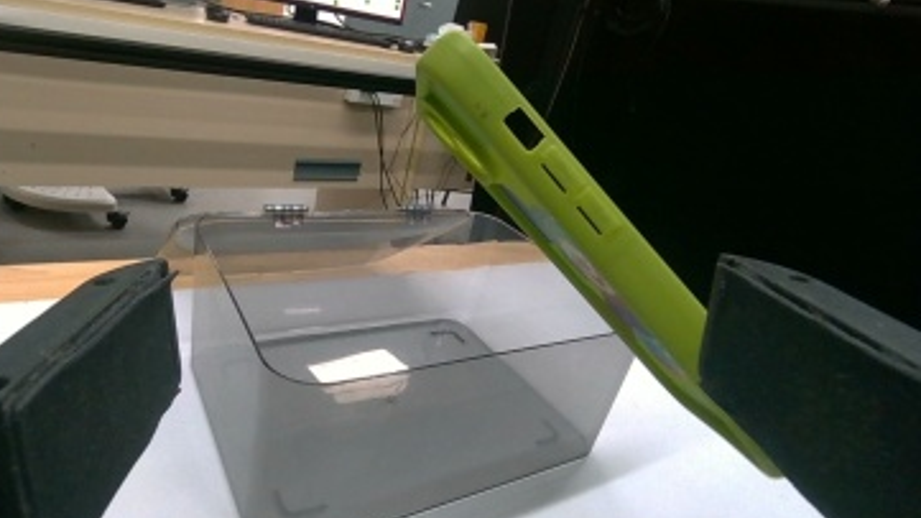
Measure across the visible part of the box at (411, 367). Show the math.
True size ≈ 19.3 cm
Edges: (363, 214), (453, 498)
Size in the image = √((453 - 363)² + (498 - 214)²) = 298 px
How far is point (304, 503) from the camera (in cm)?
23.9
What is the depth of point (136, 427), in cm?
7.9
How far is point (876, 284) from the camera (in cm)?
103.7
